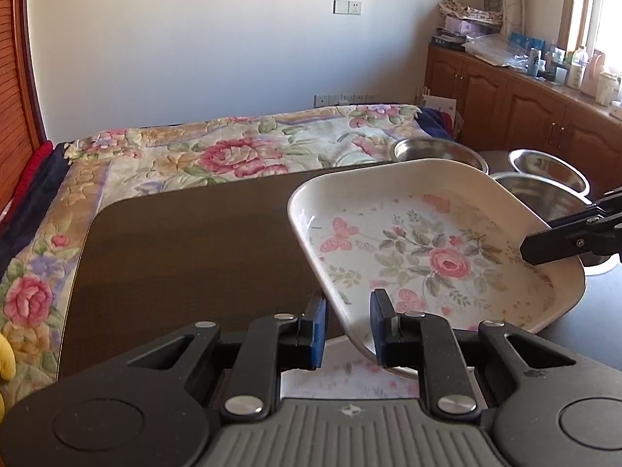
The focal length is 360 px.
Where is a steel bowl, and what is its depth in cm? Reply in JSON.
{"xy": [420, 147], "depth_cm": 48.1}
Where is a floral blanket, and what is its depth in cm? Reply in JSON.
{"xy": [116, 165], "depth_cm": 93.4}
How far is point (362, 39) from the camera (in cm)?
200.5
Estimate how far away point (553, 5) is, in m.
1.553
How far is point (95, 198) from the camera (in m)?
0.771
